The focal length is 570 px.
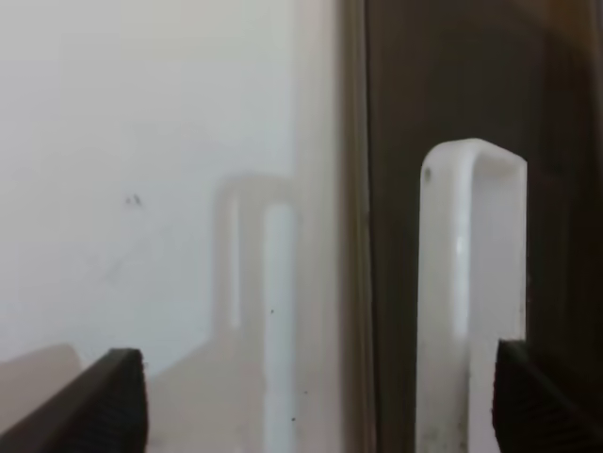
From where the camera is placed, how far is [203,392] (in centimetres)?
15.1

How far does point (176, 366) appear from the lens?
14.6cm

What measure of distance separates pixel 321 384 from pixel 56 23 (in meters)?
0.12

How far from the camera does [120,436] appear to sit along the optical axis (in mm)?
106

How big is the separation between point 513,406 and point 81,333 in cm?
9.2

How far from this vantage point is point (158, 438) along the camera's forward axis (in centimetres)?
14.1

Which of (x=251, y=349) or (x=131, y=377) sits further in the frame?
(x=251, y=349)

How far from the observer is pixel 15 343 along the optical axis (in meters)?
0.12

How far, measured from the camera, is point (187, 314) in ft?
0.49

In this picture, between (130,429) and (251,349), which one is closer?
(130,429)

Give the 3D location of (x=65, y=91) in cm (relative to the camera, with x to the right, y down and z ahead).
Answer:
(-5.3, -3.1, 13.0)

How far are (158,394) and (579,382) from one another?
95mm

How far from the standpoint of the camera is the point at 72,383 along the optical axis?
0.10 metres

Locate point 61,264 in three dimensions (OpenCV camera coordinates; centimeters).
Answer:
(-5.3, 0.8, 12.8)

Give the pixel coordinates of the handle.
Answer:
(472, 282)

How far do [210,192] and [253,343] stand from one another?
0.147 ft

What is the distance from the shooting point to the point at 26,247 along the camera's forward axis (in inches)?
4.84
